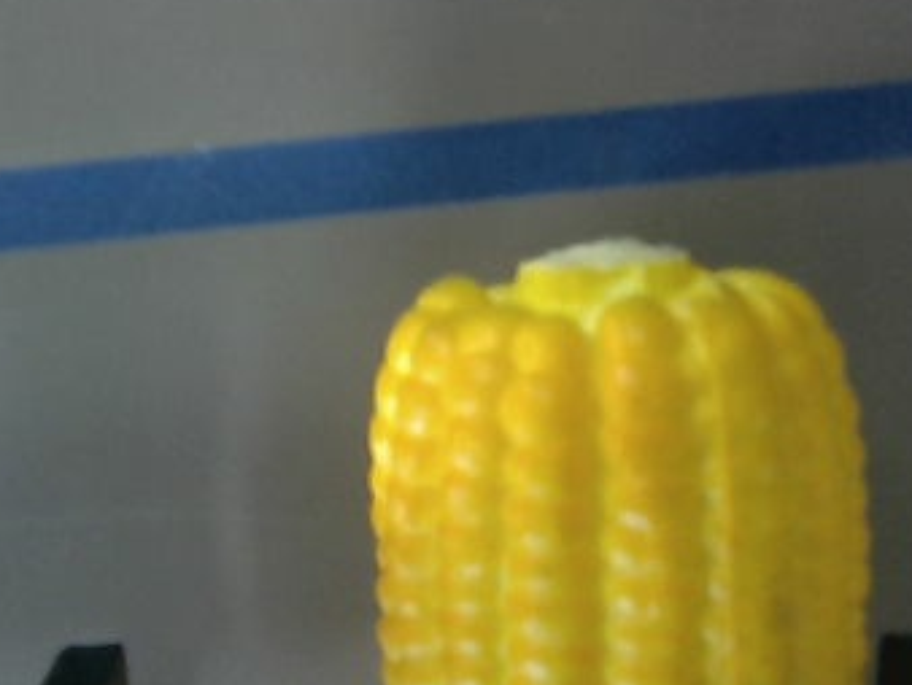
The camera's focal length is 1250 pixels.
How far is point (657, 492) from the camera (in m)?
0.121
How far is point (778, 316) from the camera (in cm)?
12.7
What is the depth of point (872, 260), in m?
0.168
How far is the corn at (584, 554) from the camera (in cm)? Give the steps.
Actual span ~ 5.1 cm
Edges: (379, 557), (868, 552)
Span in pixels = sqrt((868 - 379)**2 + (557 - 552)**2) = 489 px
Depth = focal length * actual span / span in pixels = 1250 * 5.1 / 489 = 13.0 cm
